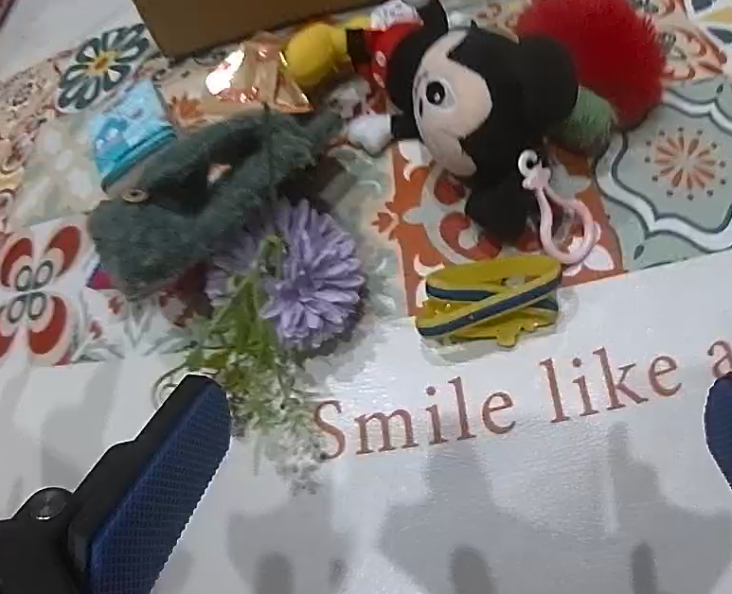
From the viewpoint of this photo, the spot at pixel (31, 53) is 45.8 cm away.
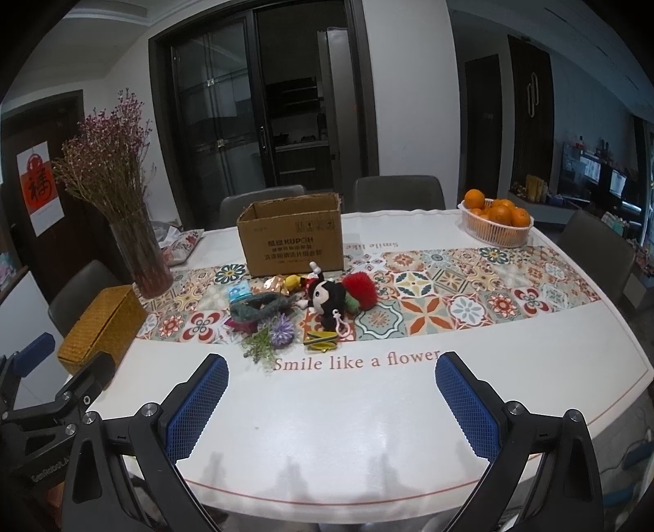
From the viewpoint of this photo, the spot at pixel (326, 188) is 347.0 cm away.
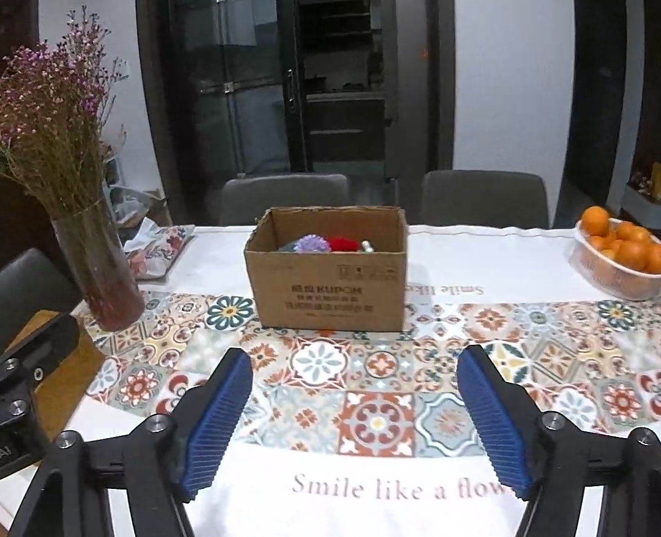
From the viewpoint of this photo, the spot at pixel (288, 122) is 159.9 cm away.
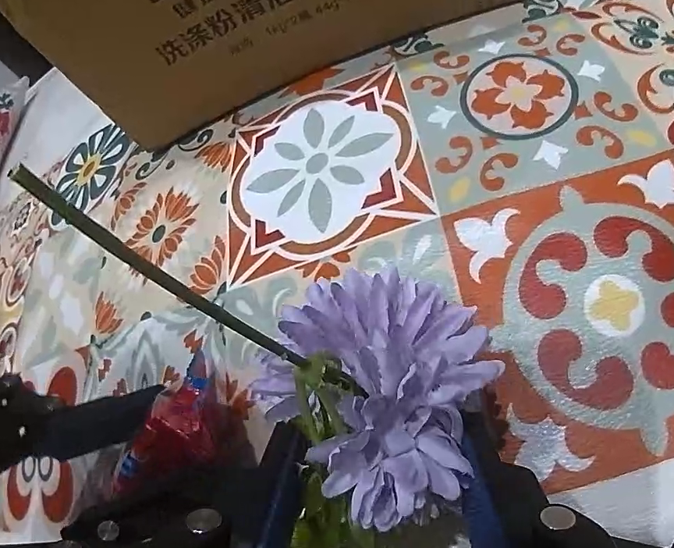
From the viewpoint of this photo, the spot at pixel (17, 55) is 127.5 cm away.
